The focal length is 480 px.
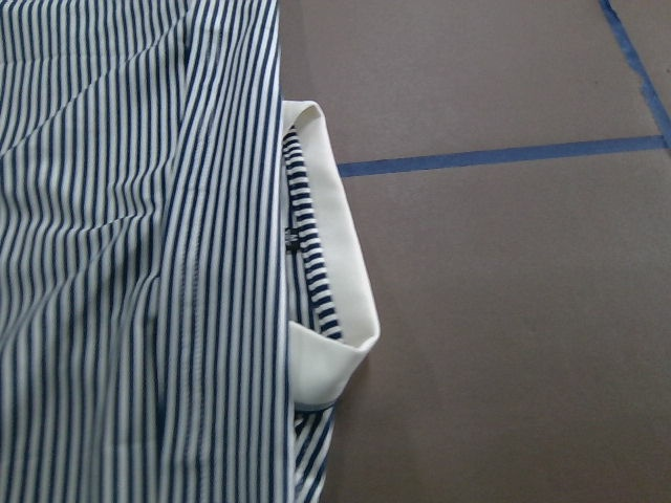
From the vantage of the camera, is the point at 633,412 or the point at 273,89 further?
the point at 273,89

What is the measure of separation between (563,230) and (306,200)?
0.493 ft

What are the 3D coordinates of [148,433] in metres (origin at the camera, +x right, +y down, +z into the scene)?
(-0.086, 0.084, 0.221)

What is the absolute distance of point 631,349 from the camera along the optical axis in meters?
0.253

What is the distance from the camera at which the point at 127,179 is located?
0.279m

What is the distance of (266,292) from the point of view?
24.2 cm

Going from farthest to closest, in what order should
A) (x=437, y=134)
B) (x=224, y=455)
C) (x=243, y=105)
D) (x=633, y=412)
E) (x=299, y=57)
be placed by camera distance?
(x=299, y=57) → (x=437, y=134) → (x=243, y=105) → (x=633, y=412) → (x=224, y=455)

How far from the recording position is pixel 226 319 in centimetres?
23.7

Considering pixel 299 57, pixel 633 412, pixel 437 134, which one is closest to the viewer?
pixel 633 412

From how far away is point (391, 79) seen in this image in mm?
330

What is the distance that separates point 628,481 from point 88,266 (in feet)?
0.934

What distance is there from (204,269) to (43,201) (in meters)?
0.108

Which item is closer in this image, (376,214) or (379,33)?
(376,214)

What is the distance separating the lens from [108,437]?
220 millimetres

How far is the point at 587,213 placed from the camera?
28.8cm

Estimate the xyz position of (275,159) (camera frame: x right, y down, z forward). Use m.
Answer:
(-0.034, -0.050, 0.271)

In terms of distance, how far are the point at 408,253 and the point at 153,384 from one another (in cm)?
14.8

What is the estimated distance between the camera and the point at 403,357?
0.813ft

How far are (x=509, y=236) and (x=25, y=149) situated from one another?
0.932 feet

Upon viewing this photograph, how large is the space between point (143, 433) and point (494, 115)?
0.275 m

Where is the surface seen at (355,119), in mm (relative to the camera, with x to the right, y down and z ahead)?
(12, -84, 314)

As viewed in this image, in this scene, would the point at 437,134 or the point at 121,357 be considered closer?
the point at 121,357

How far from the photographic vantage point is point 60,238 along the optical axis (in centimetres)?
26.0
